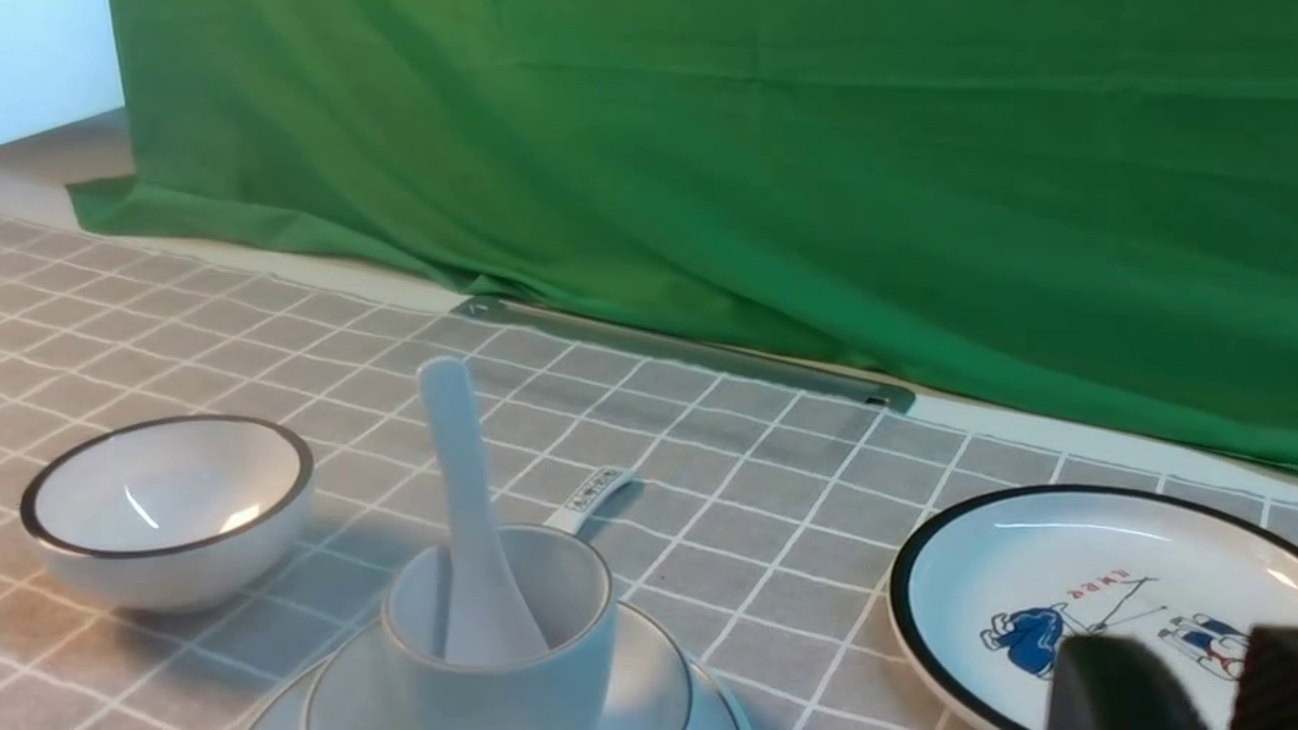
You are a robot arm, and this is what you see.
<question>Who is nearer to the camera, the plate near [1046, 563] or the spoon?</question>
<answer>Pretty sure it's the spoon.</answer>
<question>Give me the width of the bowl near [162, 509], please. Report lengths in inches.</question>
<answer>It's about 4.3 inches across.</answer>
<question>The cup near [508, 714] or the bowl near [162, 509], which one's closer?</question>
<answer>The cup is closest.</answer>
